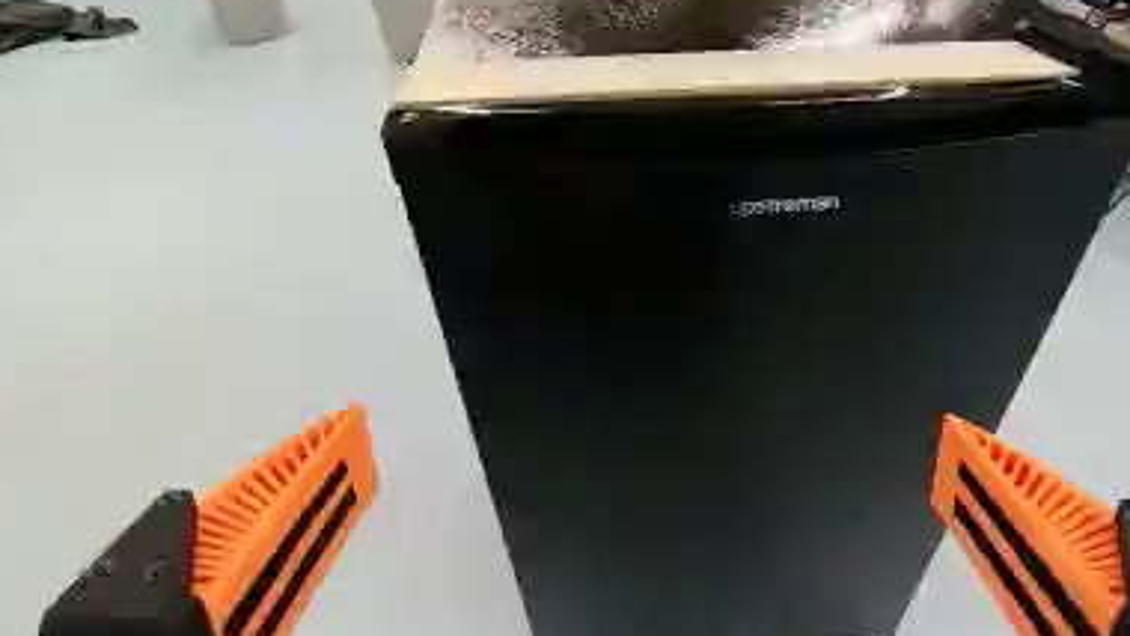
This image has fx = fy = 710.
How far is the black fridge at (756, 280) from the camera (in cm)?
50.2
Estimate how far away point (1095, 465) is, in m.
1.156
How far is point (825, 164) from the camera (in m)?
0.435
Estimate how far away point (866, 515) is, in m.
0.716
